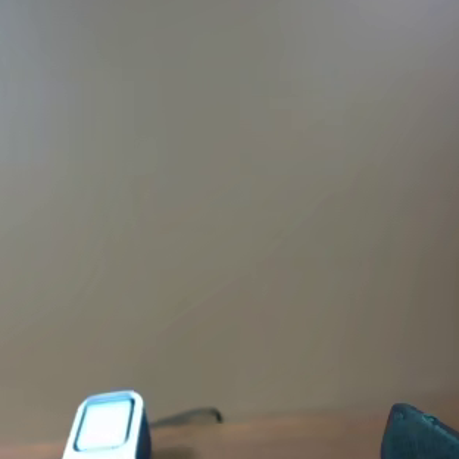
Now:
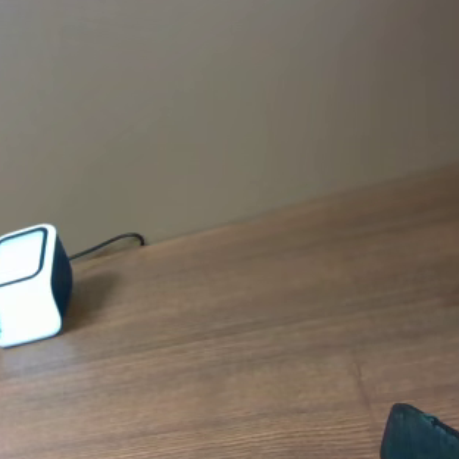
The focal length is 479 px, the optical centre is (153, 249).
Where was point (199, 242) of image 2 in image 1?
[274, 428]
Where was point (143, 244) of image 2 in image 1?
[220, 421]
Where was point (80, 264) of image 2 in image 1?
[158, 432]
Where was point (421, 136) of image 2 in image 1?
out of view
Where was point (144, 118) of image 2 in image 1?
[233, 307]
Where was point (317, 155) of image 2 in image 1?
[395, 359]
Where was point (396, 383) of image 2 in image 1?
out of view
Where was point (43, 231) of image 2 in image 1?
[131, 401]
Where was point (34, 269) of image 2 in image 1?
[120, 440]
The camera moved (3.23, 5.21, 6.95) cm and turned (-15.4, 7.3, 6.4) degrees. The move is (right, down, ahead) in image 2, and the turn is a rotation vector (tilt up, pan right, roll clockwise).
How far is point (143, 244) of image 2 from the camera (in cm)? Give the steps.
Match in image 1: (220, 421)
Lens distortion: small
With the camera's turn undone = (220, 421) rotated by (15.4, -7.3, -6.4) degrees = (167, 280)
Parallax in y = 280 - 244 = 36 px
Pixels from centre = 280 - 249 = 31 px
Depth = (focal length · move down - pixels from centre · move ahead) / parallax = (479 · 5.21 - 31 · 6.95) / 36 = (2495.59 - 215.45) / 36 = 2280.14 / 36 = 63.3 cm
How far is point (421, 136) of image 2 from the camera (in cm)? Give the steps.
Match in image 1: out of view, so can't triangulate
Estimated depth ≈ 54.4 cm
